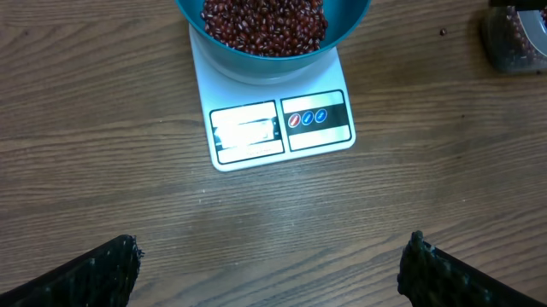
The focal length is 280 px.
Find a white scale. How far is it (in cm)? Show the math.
Position in the image: (278, 116)
Endpoints: (201, 100), (343, 76)
Size in pixels = sqrt((343 - 201)^2 + (100 - 76)^2) = 144 px
Real size ≈ 15.0 cm
Distance from the camera = focal length * real size / size in pixels = 280 * 15.0 / 144 = 29.2 cm
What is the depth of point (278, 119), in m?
0.285
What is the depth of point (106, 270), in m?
0.078
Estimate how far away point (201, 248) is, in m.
0.278
